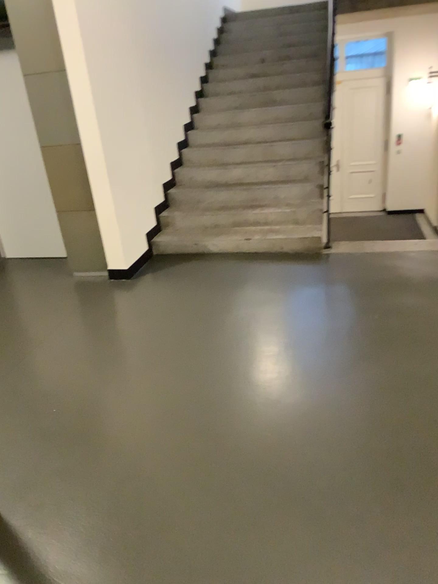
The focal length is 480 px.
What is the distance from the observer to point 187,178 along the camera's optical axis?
16.3 feet

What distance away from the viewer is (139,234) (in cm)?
405

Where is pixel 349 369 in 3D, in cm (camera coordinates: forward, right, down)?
(249, 68, 43)

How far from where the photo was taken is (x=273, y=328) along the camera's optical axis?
116 inches

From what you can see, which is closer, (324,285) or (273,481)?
(273,481)

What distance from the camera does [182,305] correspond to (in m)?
3.36

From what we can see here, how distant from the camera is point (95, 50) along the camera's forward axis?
336 cm

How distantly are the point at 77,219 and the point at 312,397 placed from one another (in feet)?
8.13

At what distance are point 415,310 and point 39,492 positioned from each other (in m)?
2.30

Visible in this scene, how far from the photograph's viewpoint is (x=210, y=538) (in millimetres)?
1666

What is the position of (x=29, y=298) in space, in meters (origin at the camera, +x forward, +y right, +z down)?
(3.75, -1.46, 0.10)

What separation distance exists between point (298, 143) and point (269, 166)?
408 millimetres

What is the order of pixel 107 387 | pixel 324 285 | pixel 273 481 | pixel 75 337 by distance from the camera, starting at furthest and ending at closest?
pixel 324 285, pixel 75 337, pixel 107 387, pixel 273 481

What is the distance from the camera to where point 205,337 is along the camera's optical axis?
292 cm

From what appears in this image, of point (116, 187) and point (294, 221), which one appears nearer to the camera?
point (116, 187)

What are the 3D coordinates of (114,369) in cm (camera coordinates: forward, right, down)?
(269, -58, 47)

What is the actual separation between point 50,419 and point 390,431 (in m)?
1.57

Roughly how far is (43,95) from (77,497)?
114 inches

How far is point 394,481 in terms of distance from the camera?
181cm

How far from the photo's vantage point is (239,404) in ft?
7.63

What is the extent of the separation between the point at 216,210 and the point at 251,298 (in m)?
1.50

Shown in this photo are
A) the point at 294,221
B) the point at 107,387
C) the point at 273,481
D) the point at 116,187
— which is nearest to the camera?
the point at 273,481

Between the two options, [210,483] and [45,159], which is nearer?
[210,483]
